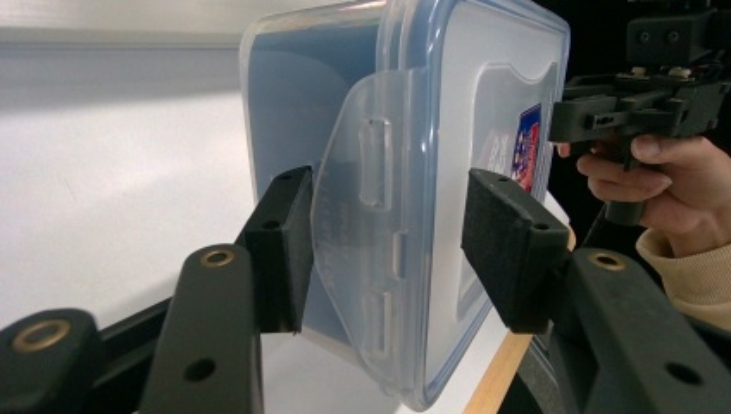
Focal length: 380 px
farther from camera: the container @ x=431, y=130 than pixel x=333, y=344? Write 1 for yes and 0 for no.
0
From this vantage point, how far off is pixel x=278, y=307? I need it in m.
I'd say 0.085 m.
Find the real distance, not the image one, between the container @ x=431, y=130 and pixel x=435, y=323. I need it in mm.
The distance is about 77 mm.
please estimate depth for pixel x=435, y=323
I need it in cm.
Roughly 14.0 cm.
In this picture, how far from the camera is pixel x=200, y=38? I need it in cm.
Roughly 26.1 cm.
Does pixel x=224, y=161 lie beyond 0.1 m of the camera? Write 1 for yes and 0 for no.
1
